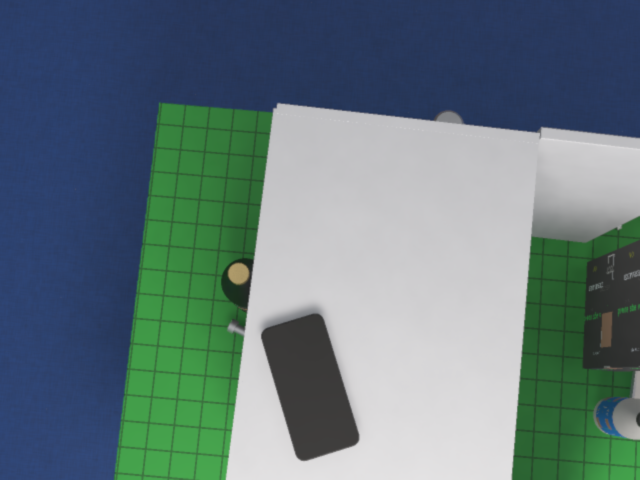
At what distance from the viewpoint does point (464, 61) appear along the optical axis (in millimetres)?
2381

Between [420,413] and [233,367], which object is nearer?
[420,413]

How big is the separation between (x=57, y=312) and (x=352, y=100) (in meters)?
0.943

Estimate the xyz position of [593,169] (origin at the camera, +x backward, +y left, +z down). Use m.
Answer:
(-1.117, -0.343, -0.088)

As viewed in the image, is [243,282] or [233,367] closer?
[243,282]

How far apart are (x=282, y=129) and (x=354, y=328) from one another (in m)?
0.240

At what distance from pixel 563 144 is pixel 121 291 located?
150.5 cm

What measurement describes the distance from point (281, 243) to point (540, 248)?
2.507 ft

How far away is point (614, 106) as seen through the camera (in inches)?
93.05

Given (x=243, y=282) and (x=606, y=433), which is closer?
(x=243, y=282)

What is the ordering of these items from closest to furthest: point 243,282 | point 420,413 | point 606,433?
point 420,413
point 243,282
point 606,433

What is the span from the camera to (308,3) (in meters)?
2.404

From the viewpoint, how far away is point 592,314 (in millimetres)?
1551

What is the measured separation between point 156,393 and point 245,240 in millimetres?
314

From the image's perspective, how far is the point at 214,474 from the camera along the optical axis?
1553mm

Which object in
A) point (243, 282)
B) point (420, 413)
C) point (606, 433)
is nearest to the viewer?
point (420, 413)

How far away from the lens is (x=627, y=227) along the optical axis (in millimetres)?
1622

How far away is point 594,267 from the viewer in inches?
61.54

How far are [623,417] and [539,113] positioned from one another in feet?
3.659

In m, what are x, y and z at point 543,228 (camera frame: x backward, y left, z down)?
(-1.530, -0.384, -0.020)

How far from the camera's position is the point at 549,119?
2.357m

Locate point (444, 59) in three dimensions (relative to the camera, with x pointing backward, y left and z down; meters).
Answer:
(-2.382, -0.333, -0.483)

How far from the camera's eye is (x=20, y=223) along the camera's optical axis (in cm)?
231.0
